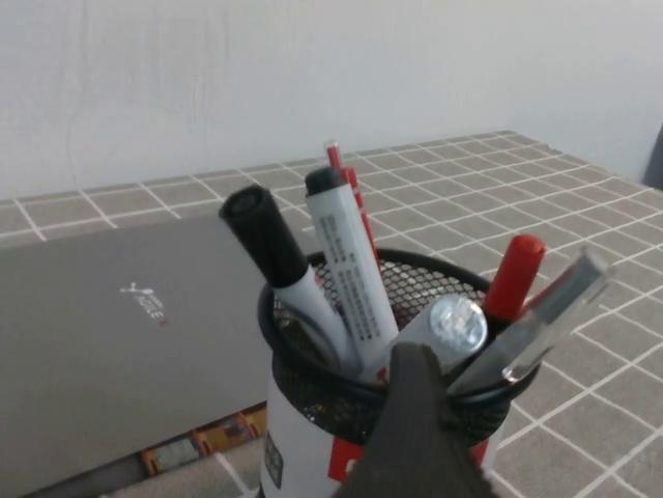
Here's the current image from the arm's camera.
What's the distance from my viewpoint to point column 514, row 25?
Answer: 73.8 cm
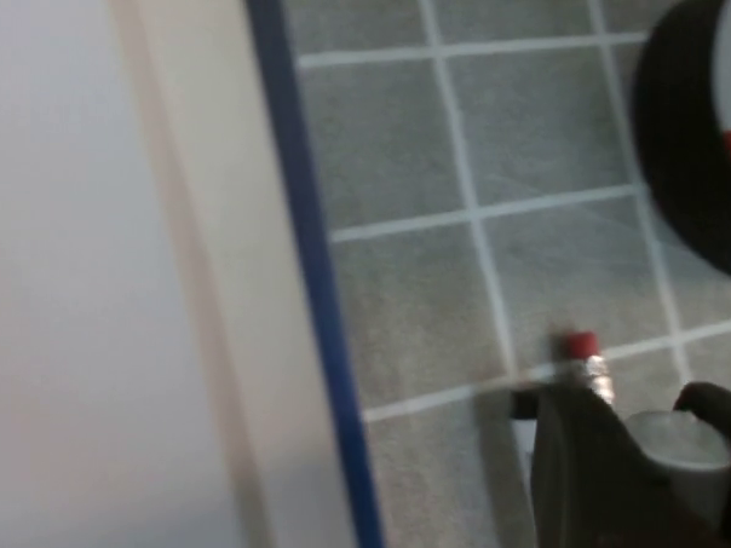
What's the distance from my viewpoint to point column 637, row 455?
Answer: 9.2 cm
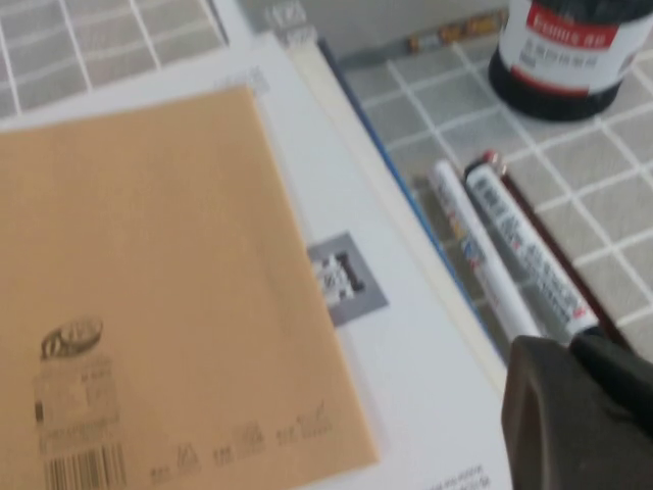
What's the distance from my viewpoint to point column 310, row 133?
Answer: 32.4 cm
